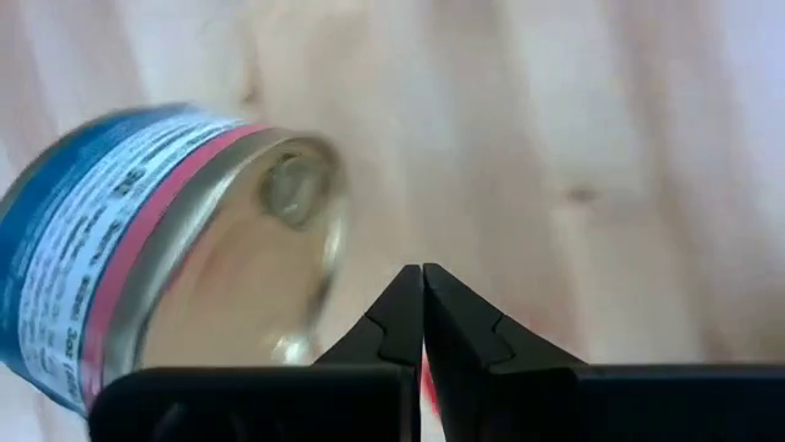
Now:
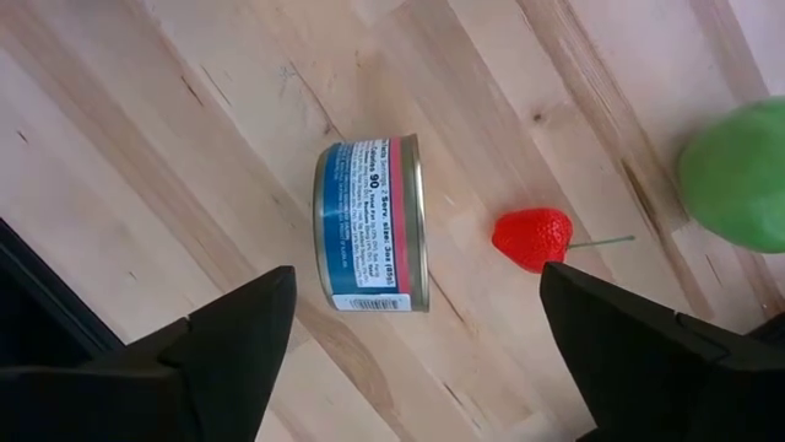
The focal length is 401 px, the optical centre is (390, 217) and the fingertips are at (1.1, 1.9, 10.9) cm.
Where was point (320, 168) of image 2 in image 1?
[85, 127]
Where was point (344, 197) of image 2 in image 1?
[62, 189]
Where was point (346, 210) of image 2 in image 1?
[46, 218]
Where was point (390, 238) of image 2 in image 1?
[82, 314]
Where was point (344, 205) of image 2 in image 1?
[49, 206]
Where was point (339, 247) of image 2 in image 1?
[4, 284]
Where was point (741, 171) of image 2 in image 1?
out of view
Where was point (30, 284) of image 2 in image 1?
out of view
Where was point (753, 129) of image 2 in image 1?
out of view
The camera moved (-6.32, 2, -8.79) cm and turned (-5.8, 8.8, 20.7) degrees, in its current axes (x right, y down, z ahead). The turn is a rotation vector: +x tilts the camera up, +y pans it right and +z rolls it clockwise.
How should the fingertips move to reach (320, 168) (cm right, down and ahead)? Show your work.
In image 1: (85, 127)
Lens distortion: small
Without the rotation = (85, 127) rotated by (5.8, -8.8, -20.7) degrees = (-54, 214)
Disparity in x = -54 − 320 = -374 px
Pixels from centre = -54 − 390 = -444 px
Depth = (focal length × move right − pixels from centre × move ahead) ÷ disparity = (401 × (-6.32) − (-444) × (-8.79)) ÷ (-374) = (-2534.32 − 3902.76) ÷ (-374) = -6437.08 ÷ (-374) = 17.2 cm
Right of the camera = (x − centre x) × depth ÷ focal length = (320 − 390) × 17.2 ÷ 401 = -3.0 cm
Down from the camera = (y − centre y) × depth ÷ focal length = (168 − 217) × 17.2 ÷ 401 = -2.1 cm
From the fingertips = (right, down, depth) − fingertips = (-3.0, -2.1, 17.2) − (1.1, 1.9, 10.9) = (-4.1, -4.0, 6.3) cm
Between the fingers? no
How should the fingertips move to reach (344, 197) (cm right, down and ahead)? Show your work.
In image 1: (62, 189)
Lens distortion: small
Without the rotation = (62, 189) rotated by (5.8, -8.8, -20.7) degrees = (-48, 290)
Disparity in x = -48 − 344 = -392 px
Pixels from centre = -48 − 390 = -438 px
Depth = (focal length × move right − pixels from centre × move ahead) ÷ disparity = (401 × (-6.32) − (-438) × (-8.79)) ÷ (-392) = (-2534.32 − 3850.02) ÷ (-392) = -6384.34 ÷ (-392) = 16.3 cm
Right of the camera = (x − centre x) × depth ÷ focal length = (344 − 390) × 16.3 ÷ 401 = -1.9 cm
Down from the camera = (y − centre y) × depth ÷ focal length = (197 − 217) × 16.3 ÷ 401 = -0.8 cm
From the fingertips = (right, down, depth) − fingertips = (-1.9, -0.8, 16.3) − (1.1, 1.9, 10.9) = (-3.0, -2.7, 5.4) cm
Between the fingers? no
